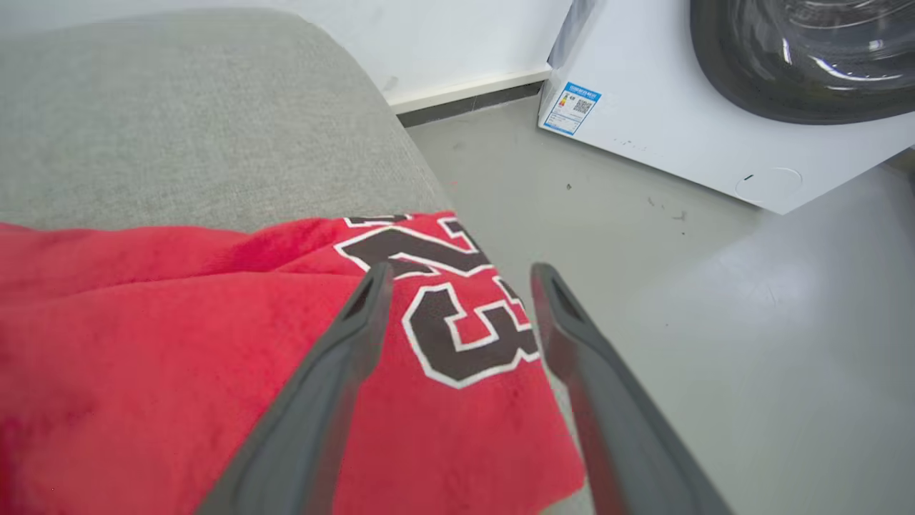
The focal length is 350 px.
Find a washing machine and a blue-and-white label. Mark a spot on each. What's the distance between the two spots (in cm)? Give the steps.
Washing machine: at (658, 121), depth ≈ 74.1 cm
Blue-and-white label: at (570, 109), depth ≈ 76.9 cm
Difference in the image plane ≈ 18.3 cm
Depth difference = 76.9 - 74.1 = 2.8 cm
Total distance = √(difference in the image plane² + depth difference²) = √(18.3² + 2.8²) = 18.5 cm
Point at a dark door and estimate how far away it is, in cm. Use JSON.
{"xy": [808, 49], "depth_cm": 46.3}
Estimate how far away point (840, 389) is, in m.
0.748
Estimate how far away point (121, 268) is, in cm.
12.7
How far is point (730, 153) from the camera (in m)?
0.763
